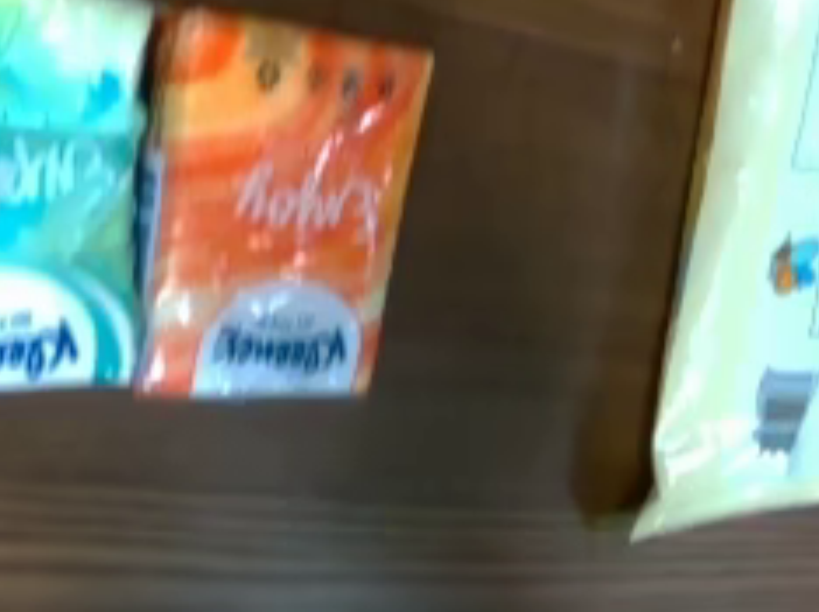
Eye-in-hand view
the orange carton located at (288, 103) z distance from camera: 214 millimeters
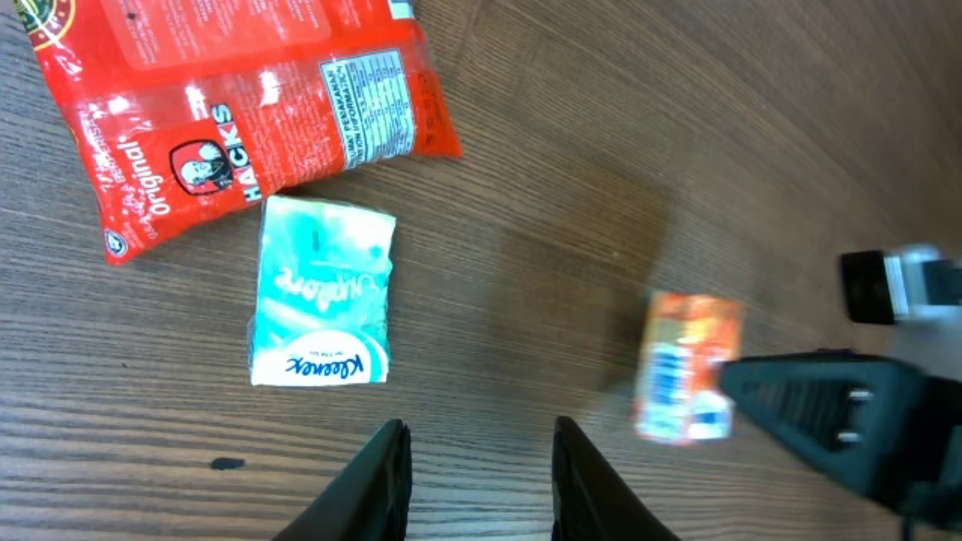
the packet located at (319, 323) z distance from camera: 188 millimeters
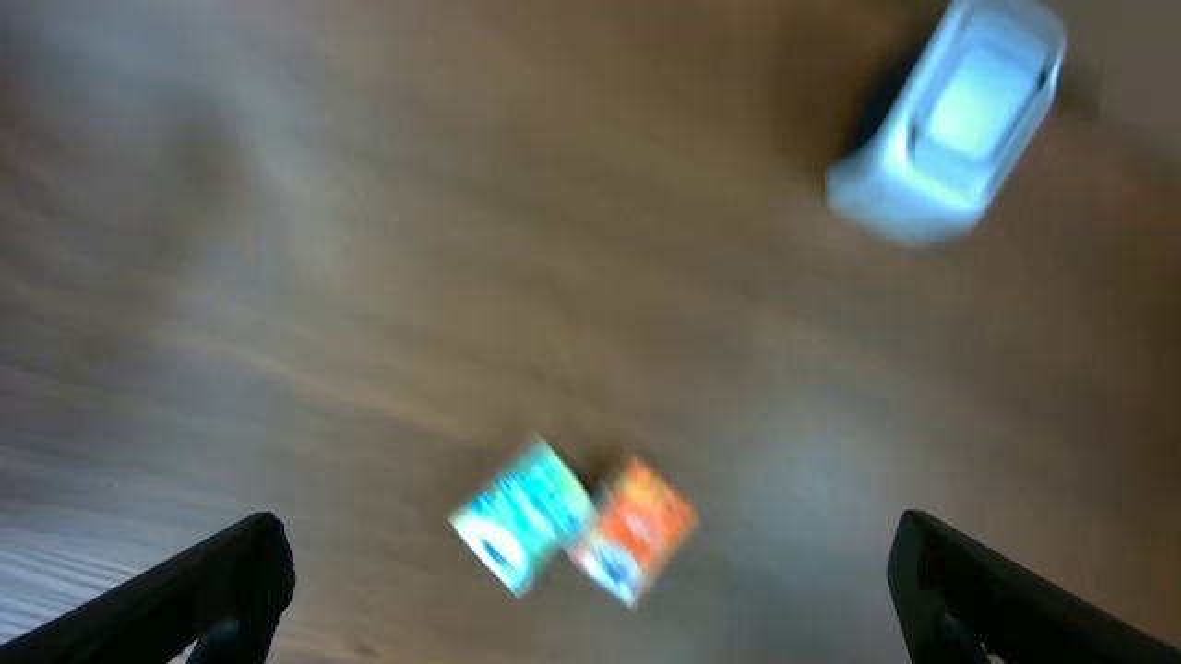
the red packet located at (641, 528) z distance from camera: 373 millimeters
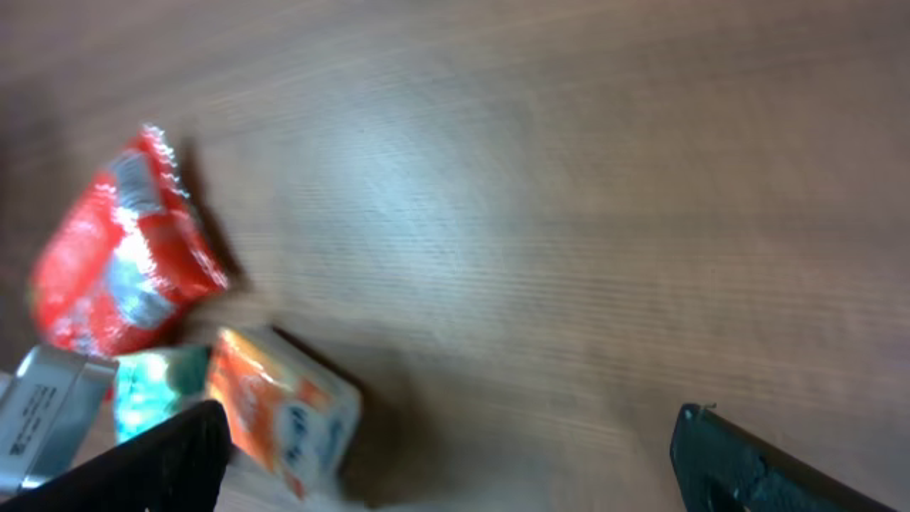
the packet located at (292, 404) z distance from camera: 202 millimeters
